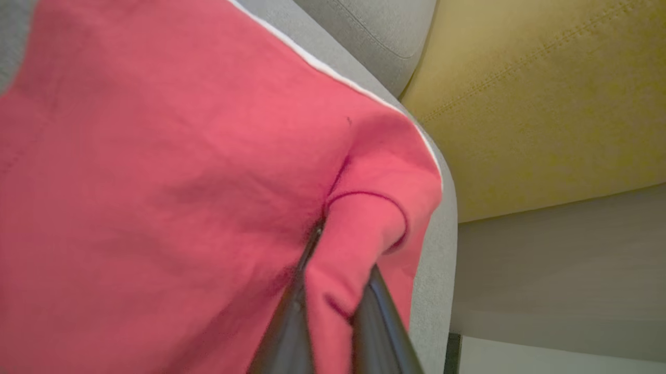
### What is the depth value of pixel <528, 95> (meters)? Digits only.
0.301

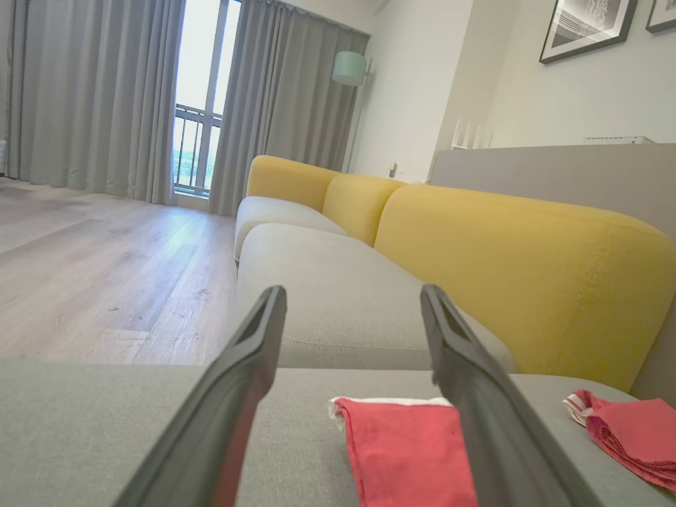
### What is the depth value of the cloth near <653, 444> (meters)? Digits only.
0.346

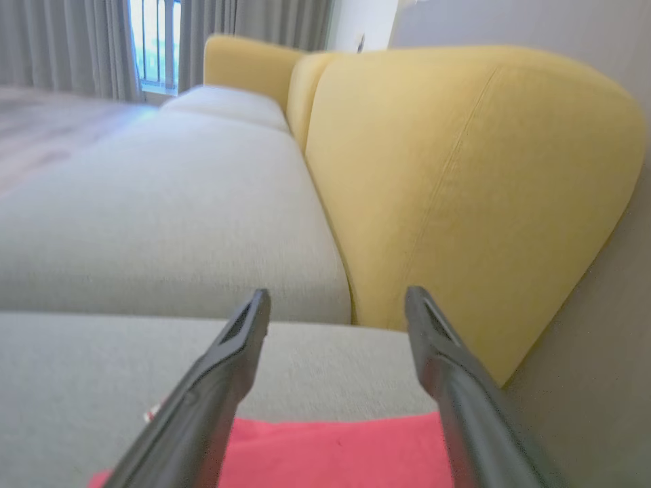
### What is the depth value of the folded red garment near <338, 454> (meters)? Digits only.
0.187

